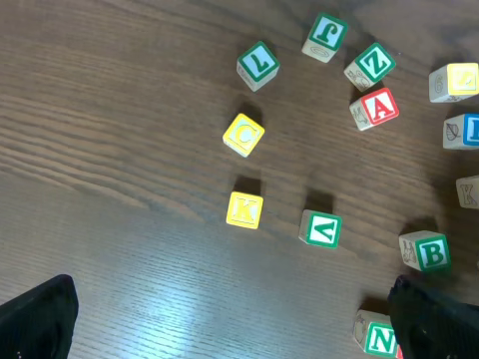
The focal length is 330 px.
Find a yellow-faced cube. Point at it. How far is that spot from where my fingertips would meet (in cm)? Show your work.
Where the fingertips would meet: pixel (226, 294), depth ≈ 9.5 cm
Yellow-faced cube: pixel (245, 203), depth ≈ 30.2 cm
Forward = object depth − fingertip depth = 30.2 − 9.5 = 20.7 cm
Right of the fingertips ≈ 1.6 cm
Down from the fingertips ≈ -1.1 cm
Straight-line distance = √(forward² + right² + down²) = √(20.7² + 1.6² + (-1.1)²) = 20.8 cm
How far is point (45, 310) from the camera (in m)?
0.08
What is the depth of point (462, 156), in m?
0.33
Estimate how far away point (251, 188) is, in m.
0.33
